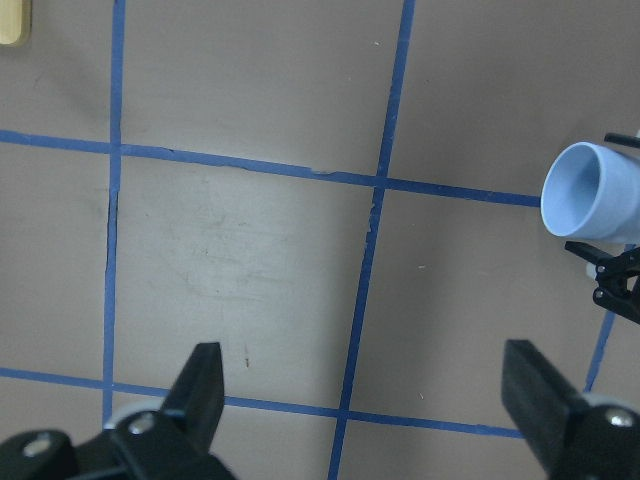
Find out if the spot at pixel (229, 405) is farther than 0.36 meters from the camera yep
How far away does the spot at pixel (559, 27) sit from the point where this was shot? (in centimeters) 38.8 centimeters
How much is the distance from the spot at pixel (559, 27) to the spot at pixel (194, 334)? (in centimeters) 42.5 centimeters
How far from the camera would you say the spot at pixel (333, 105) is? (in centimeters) 40.3 centimeters
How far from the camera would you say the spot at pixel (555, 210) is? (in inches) 15.5 inches
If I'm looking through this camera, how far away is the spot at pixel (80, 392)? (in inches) 18.4 inches
